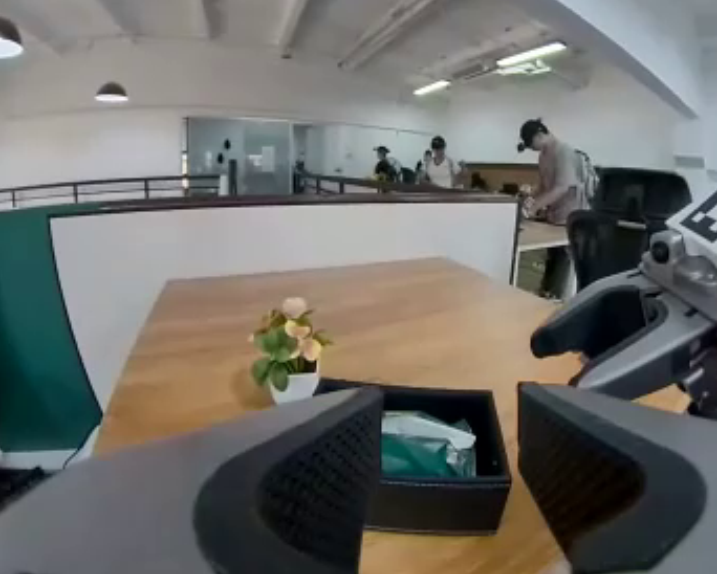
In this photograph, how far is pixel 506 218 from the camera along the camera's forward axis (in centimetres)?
135.4

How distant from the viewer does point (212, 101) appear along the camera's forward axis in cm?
514.1

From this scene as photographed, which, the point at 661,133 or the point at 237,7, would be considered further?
the point at 237,7

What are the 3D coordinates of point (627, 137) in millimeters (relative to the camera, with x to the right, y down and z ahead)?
(3592, -1976, 2949)

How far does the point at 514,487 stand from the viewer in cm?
31.4

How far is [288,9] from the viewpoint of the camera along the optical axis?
3.618 metres

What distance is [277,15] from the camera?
3981 millimetres

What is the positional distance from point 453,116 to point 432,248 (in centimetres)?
555.4

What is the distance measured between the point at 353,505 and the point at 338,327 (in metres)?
0.618

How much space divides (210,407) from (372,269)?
2.402 feet

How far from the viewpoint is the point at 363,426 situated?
10.9cm

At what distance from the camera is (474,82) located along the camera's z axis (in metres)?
4.907

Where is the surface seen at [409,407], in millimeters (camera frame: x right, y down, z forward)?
(55, 143, 368)

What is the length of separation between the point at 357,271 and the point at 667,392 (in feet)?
3.004

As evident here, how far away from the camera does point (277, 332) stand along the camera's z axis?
0.439 meters

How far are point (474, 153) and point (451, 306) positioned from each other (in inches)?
213.54

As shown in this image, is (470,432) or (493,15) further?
(493,15)

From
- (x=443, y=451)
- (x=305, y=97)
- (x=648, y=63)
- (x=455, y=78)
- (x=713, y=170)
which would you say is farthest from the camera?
(x=305, y=97)

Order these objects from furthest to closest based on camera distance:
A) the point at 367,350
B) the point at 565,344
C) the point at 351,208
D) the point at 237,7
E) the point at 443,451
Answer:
the point at 237,7
the point at 351,208
the point at 367,350
the point at 443,451
the point at 565,344

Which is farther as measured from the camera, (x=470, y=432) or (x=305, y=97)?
(x=305, y=97)

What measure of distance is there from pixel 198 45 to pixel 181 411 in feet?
21.801

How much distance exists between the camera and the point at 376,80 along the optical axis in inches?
205.18

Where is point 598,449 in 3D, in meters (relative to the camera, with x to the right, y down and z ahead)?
(0.058, 0.046, 0.065)
